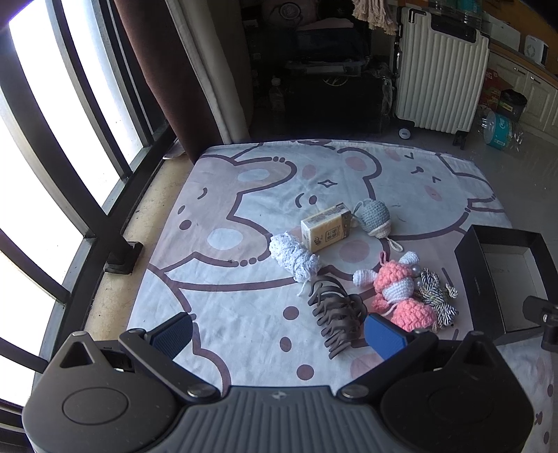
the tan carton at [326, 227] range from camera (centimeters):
37
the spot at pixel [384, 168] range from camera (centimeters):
51
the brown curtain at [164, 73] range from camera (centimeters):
38
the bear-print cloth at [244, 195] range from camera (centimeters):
49
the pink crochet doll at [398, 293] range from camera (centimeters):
31
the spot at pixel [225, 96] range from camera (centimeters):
48
